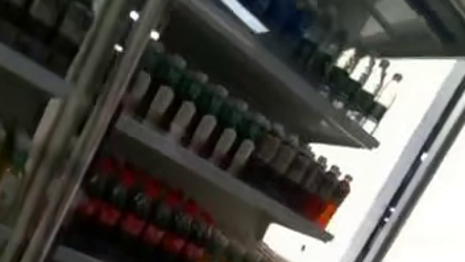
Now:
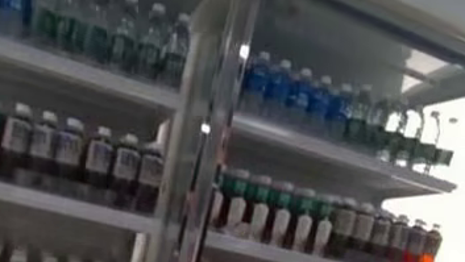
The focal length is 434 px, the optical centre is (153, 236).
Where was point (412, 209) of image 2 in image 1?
[331, 156]
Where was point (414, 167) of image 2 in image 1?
[348, 113]
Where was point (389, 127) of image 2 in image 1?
[339, 62]
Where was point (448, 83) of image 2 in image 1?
[405, 40]
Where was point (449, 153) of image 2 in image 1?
[383, 109]
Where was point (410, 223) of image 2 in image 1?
[326, 167]
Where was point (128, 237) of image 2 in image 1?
[41, 100]
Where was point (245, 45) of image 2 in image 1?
out of view
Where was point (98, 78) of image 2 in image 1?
out of view
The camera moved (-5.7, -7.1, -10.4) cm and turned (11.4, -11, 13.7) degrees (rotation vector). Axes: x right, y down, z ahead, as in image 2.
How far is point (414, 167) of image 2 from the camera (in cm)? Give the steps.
Same point in image 1: (348, 113)
Lens distortion: small
With the camera's turn undone = (348, 113) rotated by (-11.4, 11, -13.7) degrees = (417, 139)
Disparity in y = 139 - 167 = -28 px
Pixels from centre = 139 - 236 = -97 px
Depth = (focal length * move down - pixels from centre * move ahead) / disparity = (434 * (-7.1) - (-97) * (-10.4)) / (-28) = (-3081.4 - 1008.8) / (-28) = -4090.2 / (-28) = 146.1 cm
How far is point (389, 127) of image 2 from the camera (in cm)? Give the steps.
Same point in image 1: (339, 62)
Lens distortion: small
With the camera's turn undone = (339, 62) rotated by (-11.4, 11, -13.7) degrees = (390, 95)
Disparity in y = 95 - 127 = -32 px
Pixels from centre = 95 - 236 = -141 px
Depth = (focal length * move down - pixels from centre * move ahead) / disparity = (434 * (-7.1) - (-141) * (-10.4)) / (-32) = (-3081.4 - 1466.4) / (-32) = -4547.8 / (-32) = 142.1 cm
